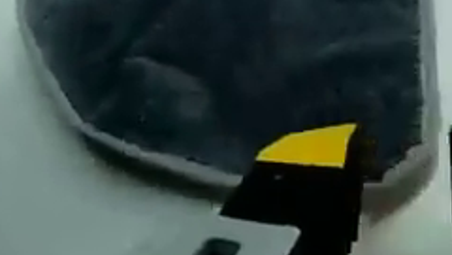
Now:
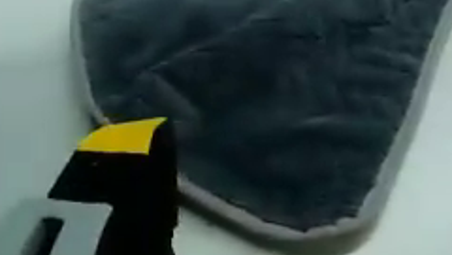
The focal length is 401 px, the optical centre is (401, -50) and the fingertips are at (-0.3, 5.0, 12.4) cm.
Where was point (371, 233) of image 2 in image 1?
[440, 154]
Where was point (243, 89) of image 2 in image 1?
[238, 40]
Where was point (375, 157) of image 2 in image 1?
[410, 70]
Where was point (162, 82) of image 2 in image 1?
[151, 63]
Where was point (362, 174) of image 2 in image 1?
[404, 94]
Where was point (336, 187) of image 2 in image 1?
[381, 118]
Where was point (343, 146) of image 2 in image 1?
[369, 69]
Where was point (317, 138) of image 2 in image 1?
[338, 70]
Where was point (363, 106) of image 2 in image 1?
[374, 17]
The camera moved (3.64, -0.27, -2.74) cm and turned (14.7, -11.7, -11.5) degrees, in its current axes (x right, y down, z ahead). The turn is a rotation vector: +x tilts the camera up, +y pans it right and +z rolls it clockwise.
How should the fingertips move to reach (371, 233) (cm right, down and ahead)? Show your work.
Same point in image 1: (440, 154)
Lens distortion: noticeable, but triangulation still works here
Corrected for the turn = (440, 154) rotated by (-14.7, 11.7, 11.5) degrees = (478, 332)
Disparity in x = 478 - 371 = 107 px
Pixels from centre = 478 - 401 = 77 px
Depth = (focal length · move right - pixels from centre · move ahead) / disparity = (401 · 3.64 - 77 · (-2.74)) / 107 = (1459.64 - (-210.98)) / 107 = 1670.62 / 107 = 15.6 cm
Right of the camera ≈ -1.4 cm
Down from the camera ≈ 13.5 cm
From the fingertips = (right, down, depth) - fingertips = (-1.4, 13.5, 15.6) - (-0.3, 5.0, 12.4) = (-1.1, 8.5, 3.2) cm
Between the fingers? no
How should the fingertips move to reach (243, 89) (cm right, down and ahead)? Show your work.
Same point in image 1: (238, 40)
Lens distortion: too large to triangulate
Depth by eye ≈ 20.8 cm
Right of the camera ≈ -9.1 cm
Down from the camera ≈ 8.0 cm
From the fingertips = (right, down, depth) - fingertips = (-9.1, 8.0, 20.8) - (-0.3, 5.0, 12.4) = (-8.8, 3.0, 8.4) cm
Between the fingers? no
